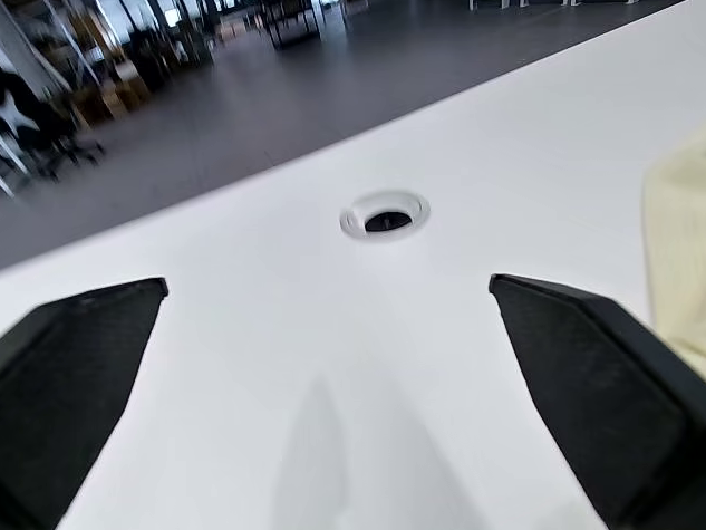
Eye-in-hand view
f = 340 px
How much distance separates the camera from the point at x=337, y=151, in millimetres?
Roughly 351 millimetres.
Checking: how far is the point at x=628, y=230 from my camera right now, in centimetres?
It's about 18.4 centimetres away.
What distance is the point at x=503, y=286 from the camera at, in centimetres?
Roughly 9.2 centimetres.
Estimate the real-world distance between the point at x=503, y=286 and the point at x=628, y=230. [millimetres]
Just about 145 millimetres.
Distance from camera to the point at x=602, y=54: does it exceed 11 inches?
yes
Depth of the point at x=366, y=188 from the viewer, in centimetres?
Looks like 28.1 centimetres.
